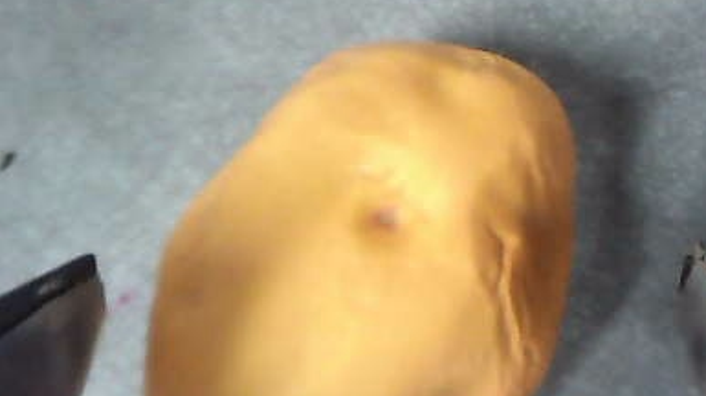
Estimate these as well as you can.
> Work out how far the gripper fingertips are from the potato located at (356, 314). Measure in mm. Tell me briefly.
Around 23 mm to the potato located at (356, 314).
